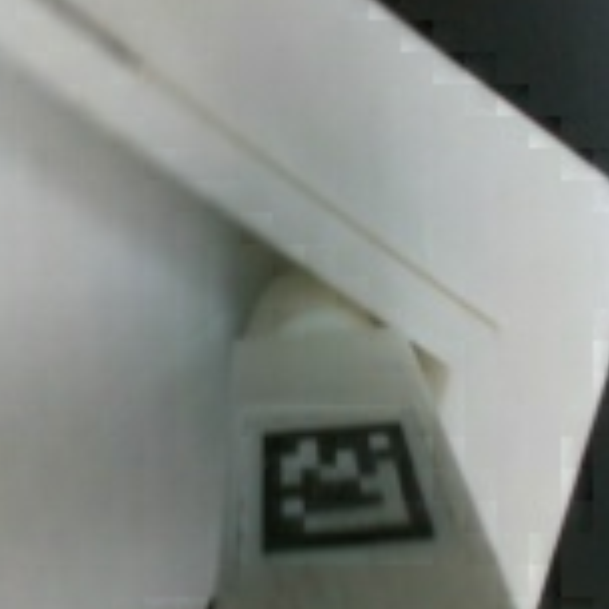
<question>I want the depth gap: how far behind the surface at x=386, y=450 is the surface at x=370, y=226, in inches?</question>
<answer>1.0</answer>
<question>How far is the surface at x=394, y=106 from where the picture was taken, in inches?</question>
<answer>4.2</answer>
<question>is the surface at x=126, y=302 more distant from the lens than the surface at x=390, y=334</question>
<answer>yes</answer>
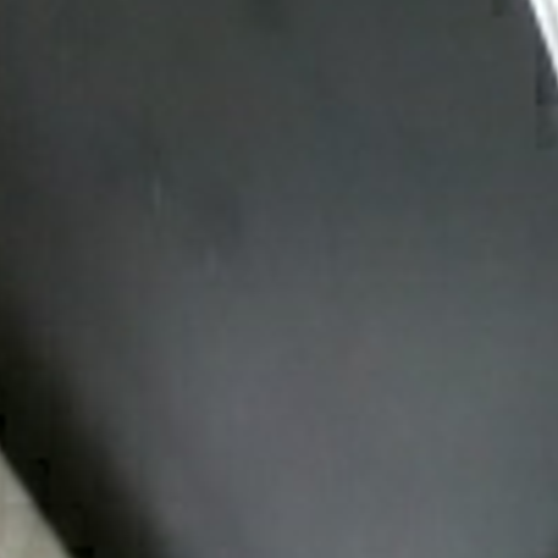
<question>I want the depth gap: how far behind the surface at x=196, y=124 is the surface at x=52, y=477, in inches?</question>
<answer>1.5</answer>
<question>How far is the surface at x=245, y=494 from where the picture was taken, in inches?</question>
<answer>9.4</answer>
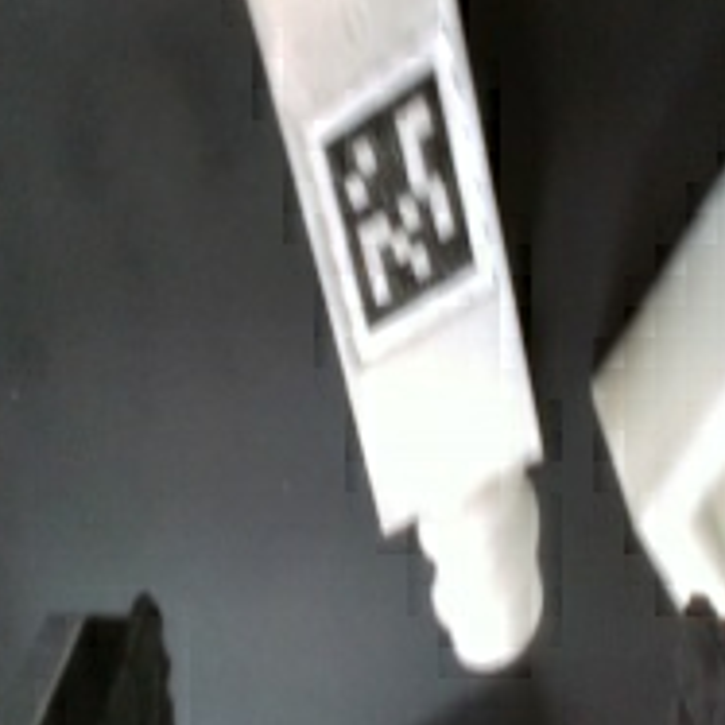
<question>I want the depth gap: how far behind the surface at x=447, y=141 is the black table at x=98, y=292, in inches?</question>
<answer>1.8</answer>
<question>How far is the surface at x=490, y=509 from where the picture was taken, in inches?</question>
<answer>4.6</answer>
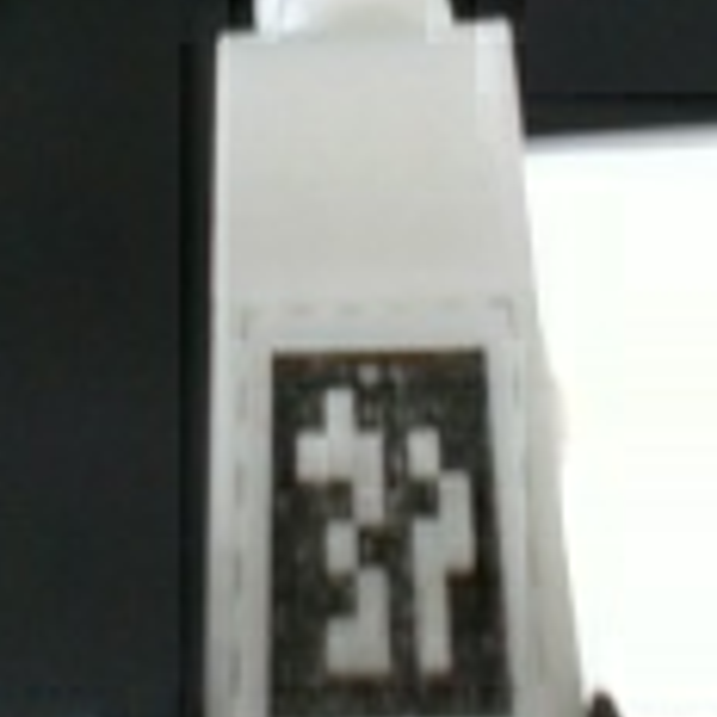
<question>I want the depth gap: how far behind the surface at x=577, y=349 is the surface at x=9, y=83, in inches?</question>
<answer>1.4</answer>
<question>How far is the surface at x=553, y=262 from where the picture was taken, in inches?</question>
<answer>7.8</answer>
